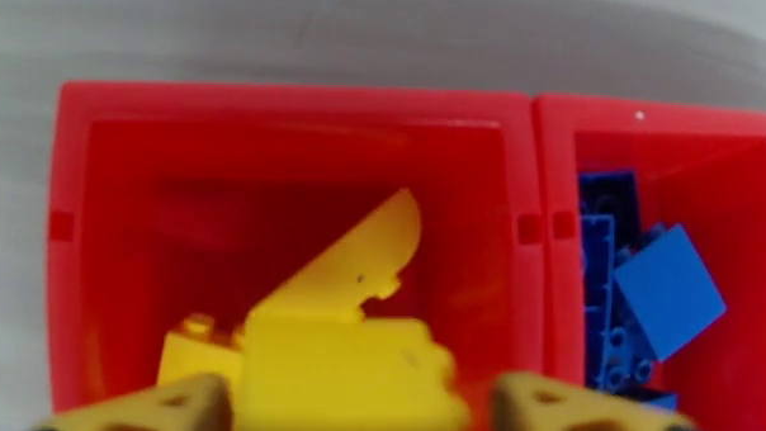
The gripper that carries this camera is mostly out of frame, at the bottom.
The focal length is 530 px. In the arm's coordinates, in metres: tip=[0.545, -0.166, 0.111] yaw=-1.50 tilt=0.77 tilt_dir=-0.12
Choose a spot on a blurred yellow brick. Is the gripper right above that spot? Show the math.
Blurred yellow brick: pixel (345, 384)
Spot straight below the gripper: (362, 406)
Offset right in the picture: about -0.002 m
Offset up in the picture: about 0.004 m
Picture right, in the arm's axes = (cos(yaw), sin(yaw)) = (cos(-1.50), sin(-1.50)) = (0.071, -0.997)
Picture up, in the arm's axes = (-sin(yaw), cos(yaw)) = (0.997, 0.071)
Move = offset right * picture right + offset up * picture up = -0.002 * (0.071, -0.997) + 0.004 * (0.997, 0.071) = (0.004, 0.002) m
Target = tip + move = (0.545, -0.166) + (0.004, 0.002) = (0.549, -0.164) m
Distance to move = sqrt(0.004^2 + 0.002^2) = 0.004 m
Lined up (within 0.02 m)? 0.004 < 0.02, so yes
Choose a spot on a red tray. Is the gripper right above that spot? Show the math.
Red tray: pixel (288, 103)
Spot straight below the gripper: (362, 406)
Offset right in the picture: about -0.012 m
Offset up in the picture: about 0.065 m
Picture right, in the arm's axes = (cos(yaw), sin(yaw)) = (cos(-1.50), sin(-1.50)) = (0.071, -0.997)
Picture up, in the arm's axes = (-sin(yaw), cos(yaw)) = (0.997, 0.071)
Move = offset right * picture right + offset up * picture up = -0.012 * (0.071, -0.997) + 0.065 * (0.997, 0.071) = (0.064, 0.017) m
Target = tip + move = (0.545, -0.166) + (0.064, 0.017) = (0.609, -0.149) m
Distance to move = sqrt(0.064^2 + 0.017^2) = 0.066 m
Lined up (within 0.02 m)? 0.066 >= 0.02, so no
